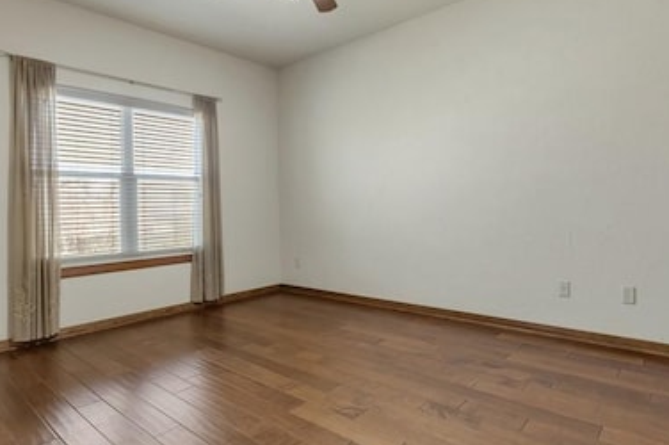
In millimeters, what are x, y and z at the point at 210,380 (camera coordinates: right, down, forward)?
(-706, 928, 2606)

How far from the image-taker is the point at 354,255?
14.4 ft

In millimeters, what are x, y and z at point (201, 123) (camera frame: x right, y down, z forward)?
(-1321, -1026, 4462)

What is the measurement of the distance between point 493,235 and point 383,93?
69.9 inches

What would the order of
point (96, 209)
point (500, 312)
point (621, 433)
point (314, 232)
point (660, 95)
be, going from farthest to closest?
1. point (314, 232)
2. point (96, 209)
3. point (500, 312)
4. point (660, 95)
5. point (621, 433)

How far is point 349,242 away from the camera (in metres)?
4.44

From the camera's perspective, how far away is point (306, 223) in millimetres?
4909

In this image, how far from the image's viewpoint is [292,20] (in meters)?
3.77

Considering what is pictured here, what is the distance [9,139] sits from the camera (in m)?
3.38

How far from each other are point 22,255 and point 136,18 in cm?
215

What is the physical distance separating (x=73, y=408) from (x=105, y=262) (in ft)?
5.91

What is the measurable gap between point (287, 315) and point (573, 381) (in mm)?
2510

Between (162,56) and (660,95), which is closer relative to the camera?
(660,95)

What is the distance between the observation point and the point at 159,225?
14.1 feet

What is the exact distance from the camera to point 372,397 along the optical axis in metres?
2.22

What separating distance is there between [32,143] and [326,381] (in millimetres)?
2873

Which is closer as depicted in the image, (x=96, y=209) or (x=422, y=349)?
(x=422, y=349)

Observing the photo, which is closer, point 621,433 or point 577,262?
point 621,433

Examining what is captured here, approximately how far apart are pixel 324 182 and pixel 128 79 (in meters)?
2.07

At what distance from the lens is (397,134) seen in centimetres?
395

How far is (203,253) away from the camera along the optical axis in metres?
4.47

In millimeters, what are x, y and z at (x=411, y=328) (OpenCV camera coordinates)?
(662, 863, 3407)

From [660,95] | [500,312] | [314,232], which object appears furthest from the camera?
[314,232]
